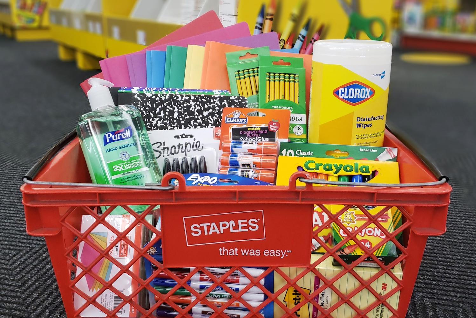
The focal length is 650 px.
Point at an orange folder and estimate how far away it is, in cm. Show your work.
Location: (221, 72)
Edges: (203, 64), (310, 71)
Apparent span = √((310 − 203)² + (71 − 64)²) = 107 px
Physical span ≈ 18.0 cm
Distance from the camera = focal length × physical span ÷ apparent span = 650 × 18.0 ÷ 107 = 109.3 cm
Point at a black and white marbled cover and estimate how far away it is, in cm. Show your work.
Location: (184, 110)
Edges: (132, 105), (247, 105)
Apparent span = 247 − 132 = 115 px
Physical span ≈ 18.4 cm
Distance from the camera = focal length × physical span ÷ apparent span = 650 × 18.4 ÷ 115 = 104.0 cm
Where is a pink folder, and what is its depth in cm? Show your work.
Location: (121, 62)
Edges: (105, 73), (246, 24)
Apparent span = √((246 − 105)² + (73 − 24)²) = 149 px
Physical span ≈ 25.5 cm
Distance from the camera = focal length × physical span ÷ apparent span = 650 × 25.5 ÷ 149 = 111.2 cm
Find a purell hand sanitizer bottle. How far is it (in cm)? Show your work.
Location: (116, 142)
Edges: (89, 79), (144, 209)
Apparent span = √((144 − 89)² + (209 − 79)²) = 141 px
Physical span ≈ 21.0 cm
Distance from the camera = focal length × physical span ÷ apparent span = 650 × 21.0 ÷ 141 = 96.8 cm
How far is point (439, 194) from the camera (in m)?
0.796
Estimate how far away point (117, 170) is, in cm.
95.8
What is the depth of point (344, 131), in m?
0.981
